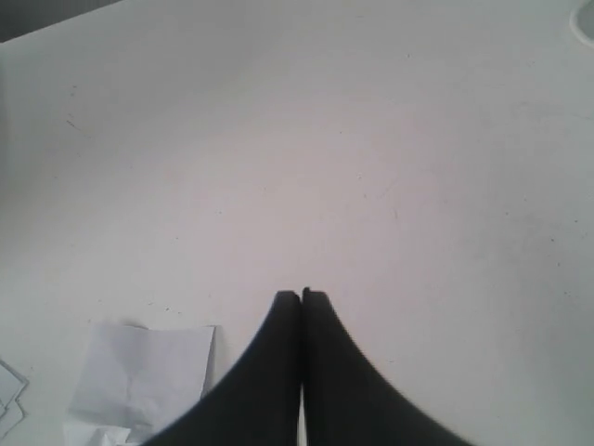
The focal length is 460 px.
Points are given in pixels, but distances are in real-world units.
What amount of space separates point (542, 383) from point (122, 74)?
1.691 ft

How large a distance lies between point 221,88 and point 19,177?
0.780 feet

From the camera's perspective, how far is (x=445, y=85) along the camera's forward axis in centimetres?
46.5

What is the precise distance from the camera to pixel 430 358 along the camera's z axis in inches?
14.46

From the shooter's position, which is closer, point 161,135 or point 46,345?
point 46,345

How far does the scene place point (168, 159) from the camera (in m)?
0.480

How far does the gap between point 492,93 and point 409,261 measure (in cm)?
19.2

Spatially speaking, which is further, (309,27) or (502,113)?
(309,27)

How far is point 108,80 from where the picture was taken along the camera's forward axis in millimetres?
535

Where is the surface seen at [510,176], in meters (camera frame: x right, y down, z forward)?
(0.195, -0.024, 0.417)

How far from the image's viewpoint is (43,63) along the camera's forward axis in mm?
561

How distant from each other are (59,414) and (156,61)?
0.374 meters

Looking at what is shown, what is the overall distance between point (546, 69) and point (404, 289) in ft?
0.866

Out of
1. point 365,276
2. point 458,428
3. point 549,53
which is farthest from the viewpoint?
point 549,53

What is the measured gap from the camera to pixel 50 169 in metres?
0.497

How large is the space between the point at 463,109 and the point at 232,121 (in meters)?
0.235

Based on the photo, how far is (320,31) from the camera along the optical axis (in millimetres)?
516

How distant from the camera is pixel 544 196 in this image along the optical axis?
0.405 meters

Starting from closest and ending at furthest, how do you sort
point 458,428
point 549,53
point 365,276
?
point 458,428
point 365,276
point 549,53

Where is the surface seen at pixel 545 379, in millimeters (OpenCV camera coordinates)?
(188, 134, 348)

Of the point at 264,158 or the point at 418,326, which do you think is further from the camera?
the point at 264,158

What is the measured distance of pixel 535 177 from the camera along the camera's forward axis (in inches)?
16.26

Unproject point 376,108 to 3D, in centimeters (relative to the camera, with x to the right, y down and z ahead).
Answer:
(8.3, -9.6, 46.7)
